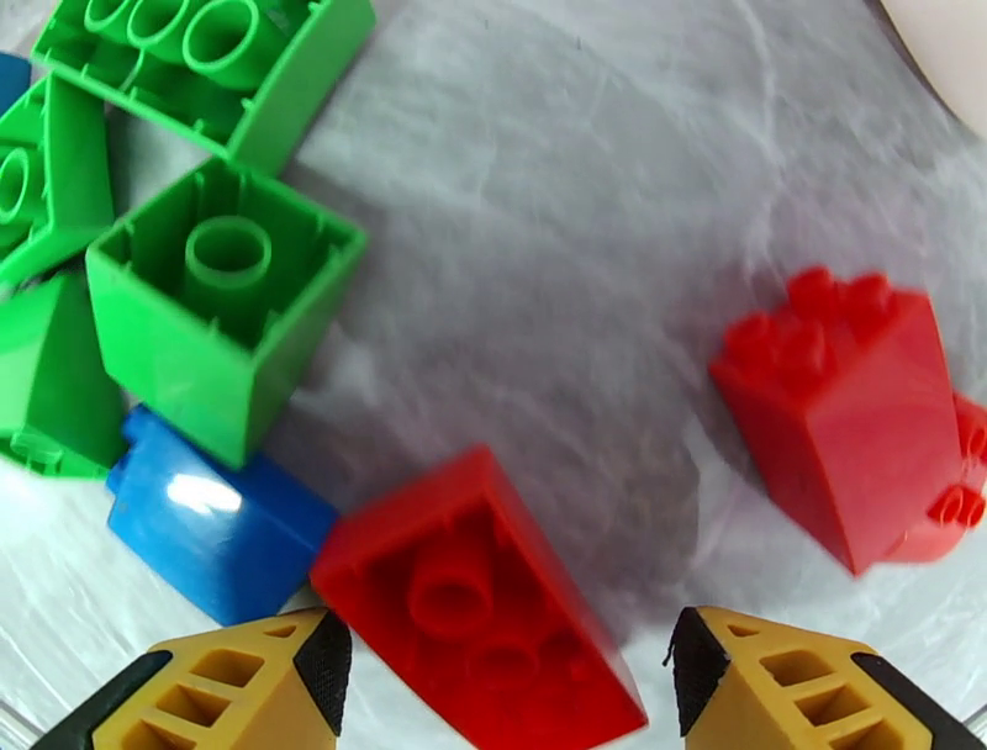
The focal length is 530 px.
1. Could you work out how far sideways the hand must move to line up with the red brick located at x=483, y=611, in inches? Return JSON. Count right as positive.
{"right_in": -0.2}
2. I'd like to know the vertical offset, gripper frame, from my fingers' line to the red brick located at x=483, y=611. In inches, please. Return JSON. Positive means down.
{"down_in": -0.8}
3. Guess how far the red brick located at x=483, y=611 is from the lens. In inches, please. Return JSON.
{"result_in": 2.9}
